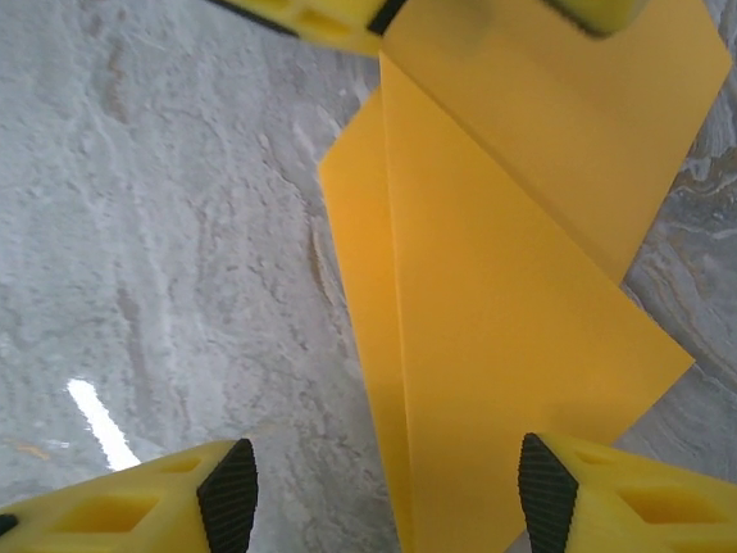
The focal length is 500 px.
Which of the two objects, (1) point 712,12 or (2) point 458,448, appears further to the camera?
(1) point 712,12

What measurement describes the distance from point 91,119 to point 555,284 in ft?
0.517

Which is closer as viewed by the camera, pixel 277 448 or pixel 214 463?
pixel 214 463

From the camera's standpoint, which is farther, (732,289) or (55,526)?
(732,289)

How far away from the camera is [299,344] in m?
0.142

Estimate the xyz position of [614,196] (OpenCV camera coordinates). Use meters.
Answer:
(0.072, -0.023, 0.143)

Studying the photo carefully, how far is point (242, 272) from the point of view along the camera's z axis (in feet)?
0.491

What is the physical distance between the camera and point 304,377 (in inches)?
5.49

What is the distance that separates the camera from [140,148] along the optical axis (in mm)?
164

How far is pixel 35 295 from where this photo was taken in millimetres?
152

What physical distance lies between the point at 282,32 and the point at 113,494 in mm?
94

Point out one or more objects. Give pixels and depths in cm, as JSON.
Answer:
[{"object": "paper", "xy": [509, 311], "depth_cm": 13.2}]

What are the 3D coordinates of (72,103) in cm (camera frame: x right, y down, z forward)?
(-10.1, -5.9, 17.1)

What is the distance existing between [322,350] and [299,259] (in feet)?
0.092

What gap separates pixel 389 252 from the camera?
14.5 cm

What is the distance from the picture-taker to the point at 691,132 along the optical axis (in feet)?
0.495

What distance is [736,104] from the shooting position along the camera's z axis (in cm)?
15.3

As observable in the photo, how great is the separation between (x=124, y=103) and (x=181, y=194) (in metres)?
0.042
